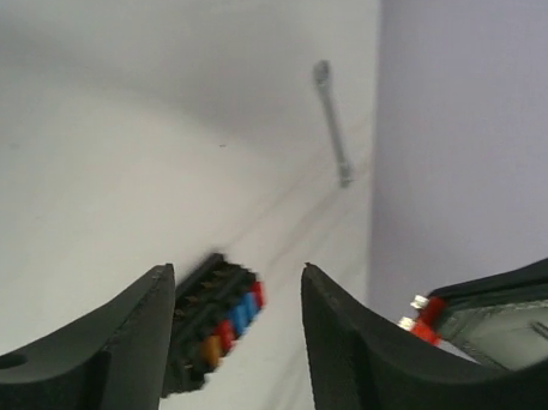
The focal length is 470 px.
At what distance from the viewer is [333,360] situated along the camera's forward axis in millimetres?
96

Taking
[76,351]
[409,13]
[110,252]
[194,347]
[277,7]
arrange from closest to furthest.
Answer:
[76,351]
[110,252]
[194,347]
[277,7]
[409,13]

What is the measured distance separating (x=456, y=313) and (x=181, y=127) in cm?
19.3

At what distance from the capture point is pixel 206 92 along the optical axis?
32.0cm

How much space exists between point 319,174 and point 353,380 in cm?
45.4

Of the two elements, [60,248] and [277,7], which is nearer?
[60,248]

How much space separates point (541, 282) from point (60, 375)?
0.187 m

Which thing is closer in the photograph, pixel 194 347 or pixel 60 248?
pixel 60 248

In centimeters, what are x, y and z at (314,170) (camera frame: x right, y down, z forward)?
(4.3, -3.7, 51.6)

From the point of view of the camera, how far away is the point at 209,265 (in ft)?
1.031

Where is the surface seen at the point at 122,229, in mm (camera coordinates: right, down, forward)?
(-82, 13, 249)

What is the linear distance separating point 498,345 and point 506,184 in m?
0.612

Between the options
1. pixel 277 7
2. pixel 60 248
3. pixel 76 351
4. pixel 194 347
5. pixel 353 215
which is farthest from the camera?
pixel 353 215

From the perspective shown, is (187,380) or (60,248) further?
(187,380)

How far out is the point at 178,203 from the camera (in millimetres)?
292

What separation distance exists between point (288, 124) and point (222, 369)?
0.230 m

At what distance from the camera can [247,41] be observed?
0.372 meters

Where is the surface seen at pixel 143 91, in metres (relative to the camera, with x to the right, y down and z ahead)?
(-0.074, -0.064, 0.261)

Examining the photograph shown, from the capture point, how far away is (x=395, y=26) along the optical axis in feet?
2.664

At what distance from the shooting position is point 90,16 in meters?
0.225

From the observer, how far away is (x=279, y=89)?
0.429 metres

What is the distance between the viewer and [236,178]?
361mm

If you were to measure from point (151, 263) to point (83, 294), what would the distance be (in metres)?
0.052
